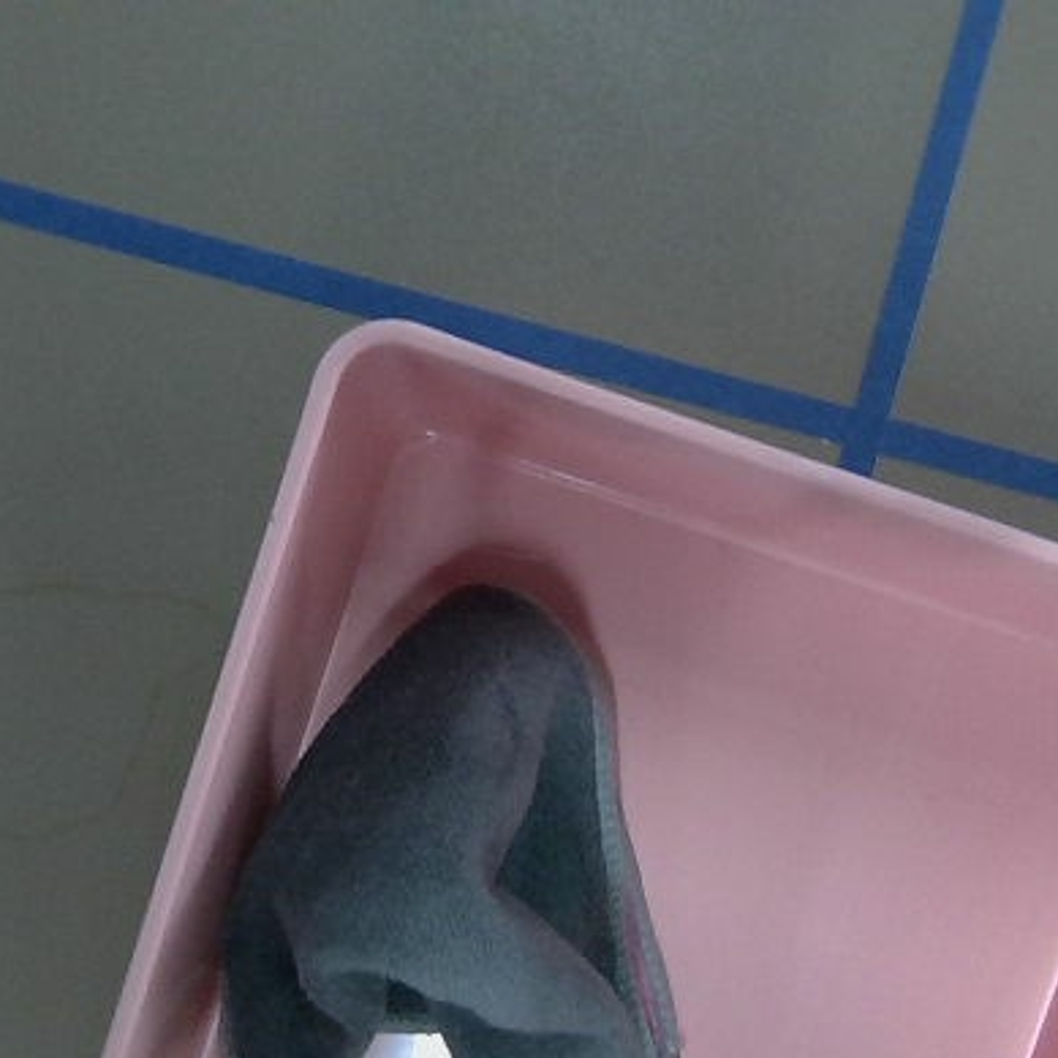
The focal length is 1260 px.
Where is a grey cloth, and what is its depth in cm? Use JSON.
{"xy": [439, 882], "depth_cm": 26.3}
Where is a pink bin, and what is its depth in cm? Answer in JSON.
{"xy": [1007, 817], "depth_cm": 35.2}
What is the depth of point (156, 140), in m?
0.33
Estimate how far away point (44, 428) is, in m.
0.33
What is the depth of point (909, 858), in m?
0.35
